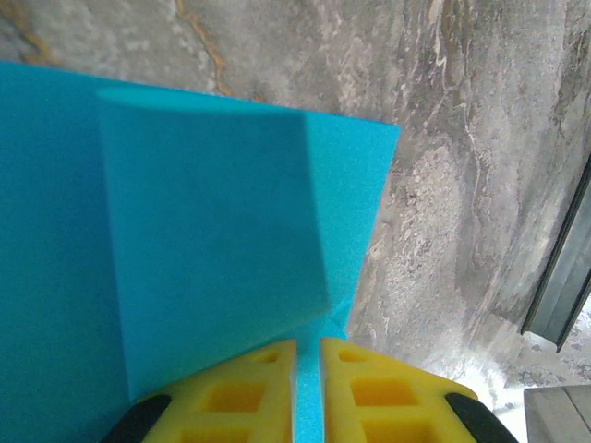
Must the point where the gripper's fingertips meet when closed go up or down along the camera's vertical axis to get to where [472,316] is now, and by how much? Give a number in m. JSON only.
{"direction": "down", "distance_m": 0.025}

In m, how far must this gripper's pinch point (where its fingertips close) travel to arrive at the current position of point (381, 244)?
0.04

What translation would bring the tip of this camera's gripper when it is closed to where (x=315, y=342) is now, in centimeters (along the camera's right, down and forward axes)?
(0.3, -0.2, 0.7)

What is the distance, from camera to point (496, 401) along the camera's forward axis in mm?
566

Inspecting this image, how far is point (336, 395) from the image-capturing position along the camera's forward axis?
6.2 centimetres

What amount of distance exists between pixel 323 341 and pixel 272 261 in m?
0.02

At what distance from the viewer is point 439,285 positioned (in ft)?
0.53

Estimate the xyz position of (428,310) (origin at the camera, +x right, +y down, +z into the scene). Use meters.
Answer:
(0.058, 0.040, 0.162)

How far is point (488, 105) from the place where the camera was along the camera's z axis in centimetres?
12.9

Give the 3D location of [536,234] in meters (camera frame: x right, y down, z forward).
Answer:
(0.193, 0.010, 0.292)

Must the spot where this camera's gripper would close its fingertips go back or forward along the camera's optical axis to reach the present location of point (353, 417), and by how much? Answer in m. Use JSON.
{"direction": "back", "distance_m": 0.037}

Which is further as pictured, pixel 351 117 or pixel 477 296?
pixel 477 296

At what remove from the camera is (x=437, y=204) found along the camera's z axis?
0.418 feet

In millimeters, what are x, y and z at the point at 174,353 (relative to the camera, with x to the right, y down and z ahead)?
(-23, 24, 66)

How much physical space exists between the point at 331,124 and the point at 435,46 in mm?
42

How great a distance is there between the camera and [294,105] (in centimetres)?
6.6

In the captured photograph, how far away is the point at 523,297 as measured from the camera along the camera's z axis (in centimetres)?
36.2

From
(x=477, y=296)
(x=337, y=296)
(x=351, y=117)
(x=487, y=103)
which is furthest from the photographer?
(x=477, y=296)

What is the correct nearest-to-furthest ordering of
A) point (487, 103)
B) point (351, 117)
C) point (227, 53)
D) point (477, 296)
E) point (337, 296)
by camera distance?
point (227, 53), point (351, 117), point (337, 296), point (487, 103), point (477, 296)

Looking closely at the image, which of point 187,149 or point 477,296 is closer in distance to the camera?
point 187,149

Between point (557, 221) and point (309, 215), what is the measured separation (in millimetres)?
368

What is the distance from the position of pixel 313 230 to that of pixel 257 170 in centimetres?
2.3

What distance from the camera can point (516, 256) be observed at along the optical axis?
0.864ft

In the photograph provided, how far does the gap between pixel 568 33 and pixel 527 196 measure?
0.304 feet

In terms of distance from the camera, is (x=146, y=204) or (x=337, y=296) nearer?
(x=146, y=204)

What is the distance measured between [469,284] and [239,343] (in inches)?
6.33

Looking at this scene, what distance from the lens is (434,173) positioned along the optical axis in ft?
0.38
